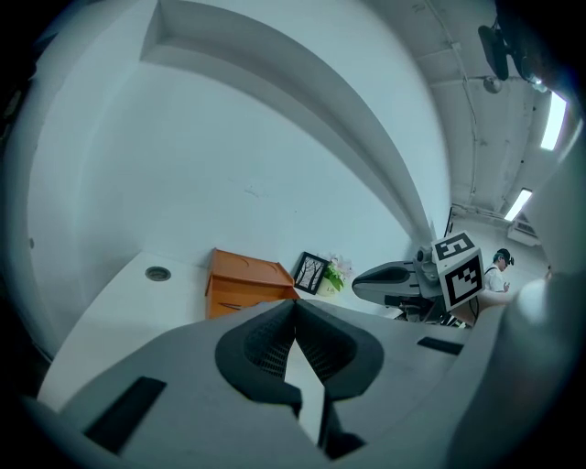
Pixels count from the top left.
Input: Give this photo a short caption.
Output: Gripper's view of a white tabletop
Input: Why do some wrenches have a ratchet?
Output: A ratchet lets you keep turning a fastener without lifting the wrench off and repositioning it after each stroke.
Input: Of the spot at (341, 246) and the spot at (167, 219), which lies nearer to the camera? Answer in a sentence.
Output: Of the spot at (341, 246) and the spot at (167, 219), the one in front from the camera's view is the spot at (167, 219).
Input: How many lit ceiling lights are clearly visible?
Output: Two
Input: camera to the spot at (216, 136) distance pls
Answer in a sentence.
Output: From the lens, the spot at (216, 136) is about 33.5 cm away.
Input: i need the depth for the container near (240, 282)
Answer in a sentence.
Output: The container near (240, 282) lies at roughly 35.1 cm from the camera.
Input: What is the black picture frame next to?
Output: It is next to a small bunch of flowers, and on its other side is an orange-brown box.
